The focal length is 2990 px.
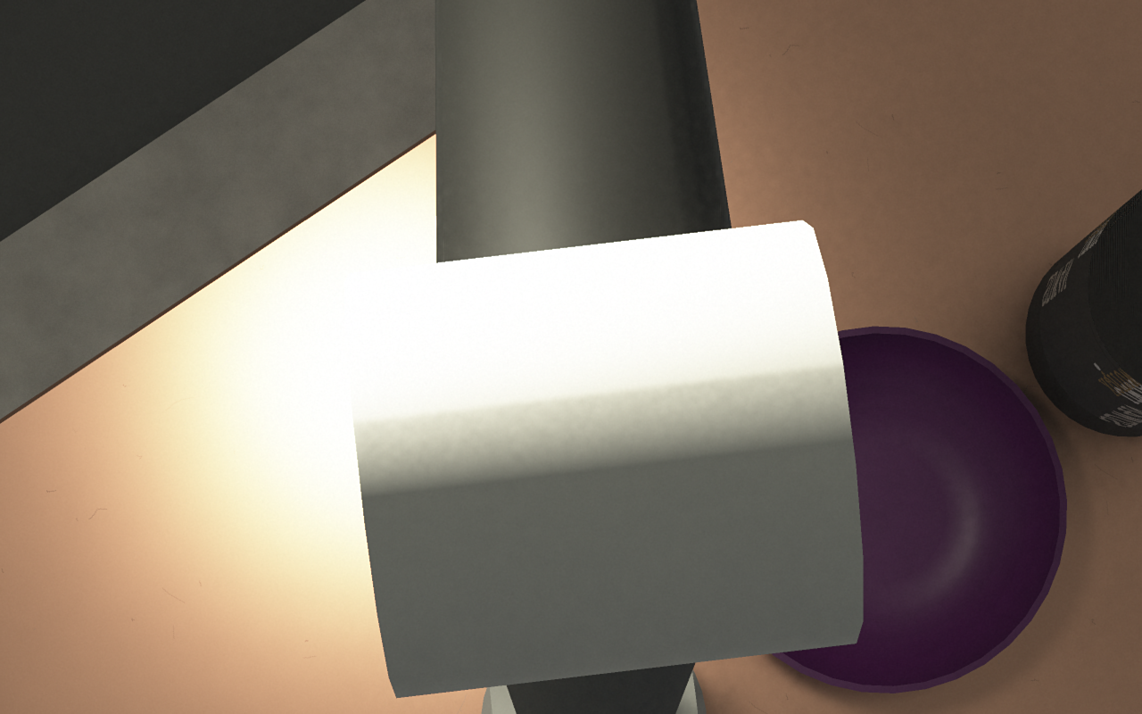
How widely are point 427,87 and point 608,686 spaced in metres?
1.44

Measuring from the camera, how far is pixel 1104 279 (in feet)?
3.62

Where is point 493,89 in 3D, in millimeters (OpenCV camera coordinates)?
(-14, -50, 561)

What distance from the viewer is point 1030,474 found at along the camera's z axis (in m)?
1.26

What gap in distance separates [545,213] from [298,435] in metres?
0.78

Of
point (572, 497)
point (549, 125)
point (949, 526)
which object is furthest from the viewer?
point (949, 526)

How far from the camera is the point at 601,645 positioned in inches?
19.04

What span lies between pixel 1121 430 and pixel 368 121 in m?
0.88

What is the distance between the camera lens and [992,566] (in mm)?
1270

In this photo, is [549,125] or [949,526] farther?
[949,526]

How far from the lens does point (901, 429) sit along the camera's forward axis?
1.28 m

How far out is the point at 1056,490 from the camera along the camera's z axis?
124.8 centimetres

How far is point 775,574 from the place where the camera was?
1.558ft

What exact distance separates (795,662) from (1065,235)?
0.738 feet

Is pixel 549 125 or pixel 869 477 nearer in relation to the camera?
pixel 549 125

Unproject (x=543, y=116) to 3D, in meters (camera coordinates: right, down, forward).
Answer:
(-0.005, -0.044, 0.543)

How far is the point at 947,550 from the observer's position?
1278 millimetres

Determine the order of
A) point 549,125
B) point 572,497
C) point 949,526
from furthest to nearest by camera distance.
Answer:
1. point 949,526
2. point 549,125
3. point 572,497

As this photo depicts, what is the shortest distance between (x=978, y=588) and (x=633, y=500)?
0.82 metres

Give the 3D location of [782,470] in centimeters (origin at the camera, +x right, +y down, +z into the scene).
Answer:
(3.3, 1.8, 46.8)

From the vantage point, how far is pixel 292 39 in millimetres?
2027

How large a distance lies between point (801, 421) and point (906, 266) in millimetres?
835
